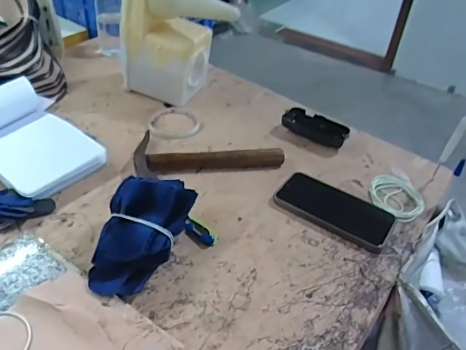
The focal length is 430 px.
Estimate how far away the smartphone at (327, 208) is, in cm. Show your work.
Edge pixels: (283, 184), (388, 235)
Physical size across the view ≈ 16.0 cm
Apparent size = sqrt((388 - 283)^2 + (235 - 184)^2) = 117 px
Distance = focal length * physical size / apparent size = 430 * 16.0 / 117 = 58.8 cm
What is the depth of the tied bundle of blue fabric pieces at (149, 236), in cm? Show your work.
Edge pixels: (160, 180), (111, 295)
Physical size across the view ≈ 14.2 cm
Apparent size = sqrt((160 - 111)^2 + (295 - 180)^2) = 125 px
Distance = focal length * physical size / apparent size = 430 * 14.2 / 125 = 48.8 cm
